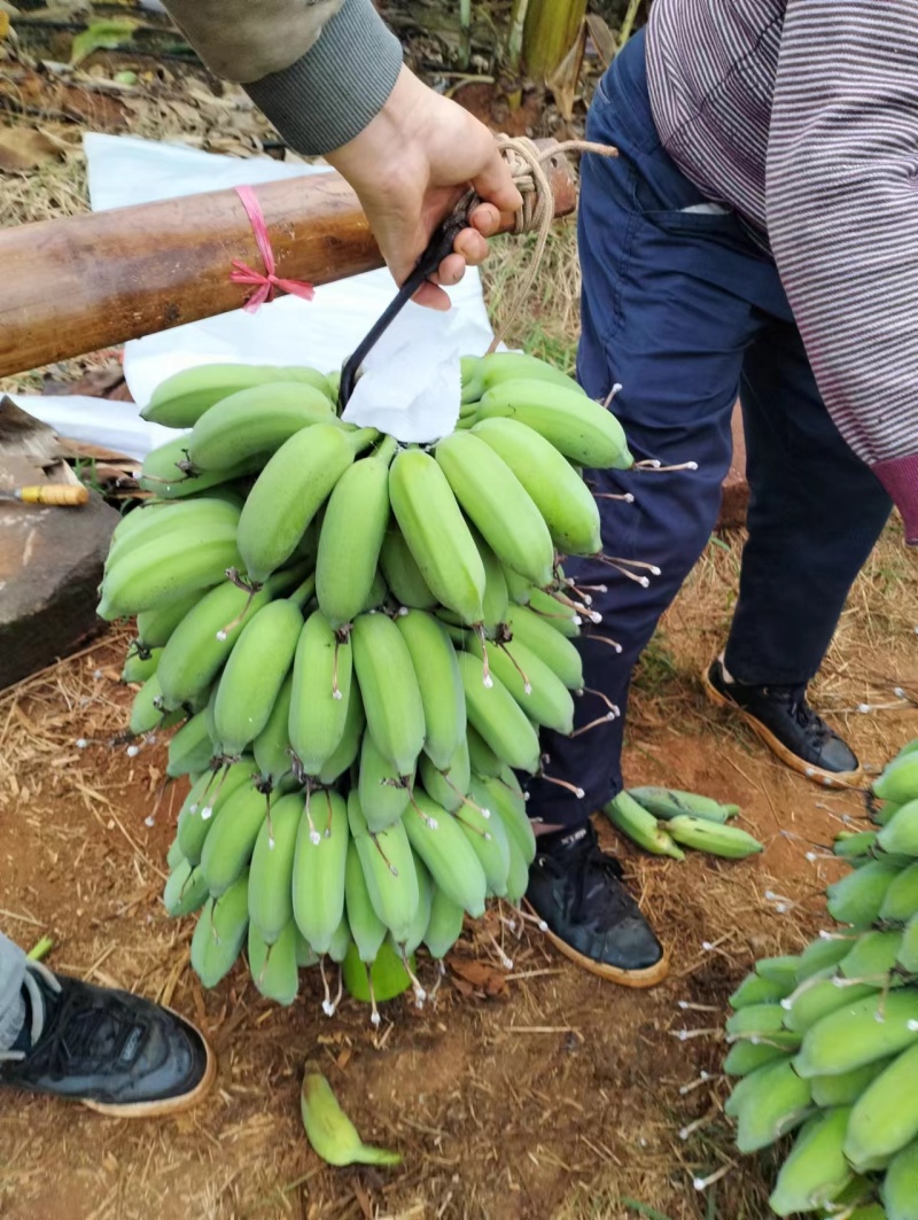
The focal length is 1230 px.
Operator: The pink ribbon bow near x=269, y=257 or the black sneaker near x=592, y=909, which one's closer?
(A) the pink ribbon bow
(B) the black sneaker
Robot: (A)
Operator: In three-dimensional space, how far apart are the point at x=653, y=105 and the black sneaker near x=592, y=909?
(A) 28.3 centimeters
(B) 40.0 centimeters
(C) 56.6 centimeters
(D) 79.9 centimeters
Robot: (D)
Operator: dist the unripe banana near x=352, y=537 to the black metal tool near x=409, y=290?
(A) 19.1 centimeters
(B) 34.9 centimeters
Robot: (A)
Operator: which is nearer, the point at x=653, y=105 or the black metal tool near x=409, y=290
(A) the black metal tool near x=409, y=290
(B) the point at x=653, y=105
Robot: (A)
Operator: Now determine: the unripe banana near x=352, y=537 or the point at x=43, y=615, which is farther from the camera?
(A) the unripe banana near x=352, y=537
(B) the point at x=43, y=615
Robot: (B)
